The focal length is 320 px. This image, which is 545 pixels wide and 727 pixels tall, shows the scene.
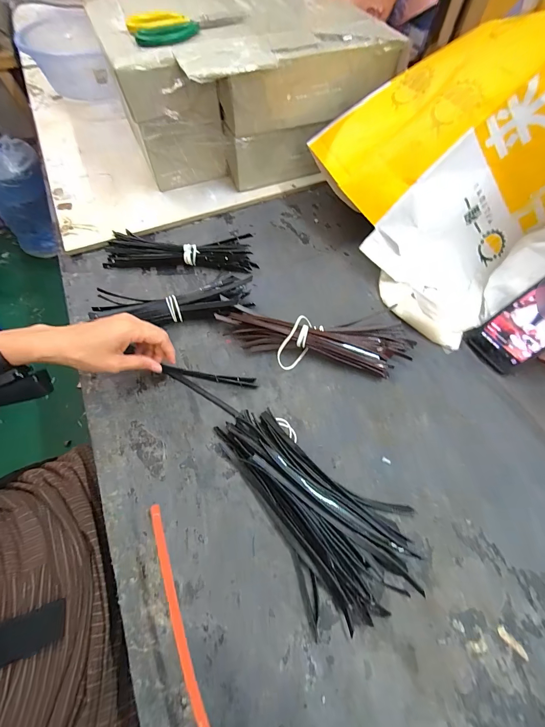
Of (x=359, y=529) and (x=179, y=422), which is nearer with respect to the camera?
(x=359, y=529)

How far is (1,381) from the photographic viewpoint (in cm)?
35.9

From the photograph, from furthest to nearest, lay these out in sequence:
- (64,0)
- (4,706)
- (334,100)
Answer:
(64,0), (334,100), (4,706)

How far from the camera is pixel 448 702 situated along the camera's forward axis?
0.948ft

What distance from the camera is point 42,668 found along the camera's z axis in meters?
0.299

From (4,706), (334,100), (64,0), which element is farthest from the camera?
(64,0)

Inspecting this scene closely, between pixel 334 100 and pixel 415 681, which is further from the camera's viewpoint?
pixel 334 100

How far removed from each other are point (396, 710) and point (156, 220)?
73.4 cm

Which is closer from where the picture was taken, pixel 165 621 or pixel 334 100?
pixel 165 621

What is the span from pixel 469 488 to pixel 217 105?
2.273ft

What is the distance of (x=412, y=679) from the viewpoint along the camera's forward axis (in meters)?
0.296

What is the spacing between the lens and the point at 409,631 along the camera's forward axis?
315 millimetres

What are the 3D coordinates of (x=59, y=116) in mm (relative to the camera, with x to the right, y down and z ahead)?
(-529, -613, 790)

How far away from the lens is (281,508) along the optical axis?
355 mm

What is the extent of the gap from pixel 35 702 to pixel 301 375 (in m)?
0.426

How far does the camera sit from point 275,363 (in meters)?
0.460

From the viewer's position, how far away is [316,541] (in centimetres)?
33.7

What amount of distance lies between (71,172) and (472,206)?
2.513 ft

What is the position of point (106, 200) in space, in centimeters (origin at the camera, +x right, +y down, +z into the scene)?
(-32.4, -31.8, 61.8)

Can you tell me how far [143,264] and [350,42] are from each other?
0.488 metres

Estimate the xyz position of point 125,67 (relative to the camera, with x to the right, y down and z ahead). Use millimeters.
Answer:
(-218, -438, 470)

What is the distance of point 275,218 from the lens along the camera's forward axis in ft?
2.014

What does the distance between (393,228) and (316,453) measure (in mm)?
358
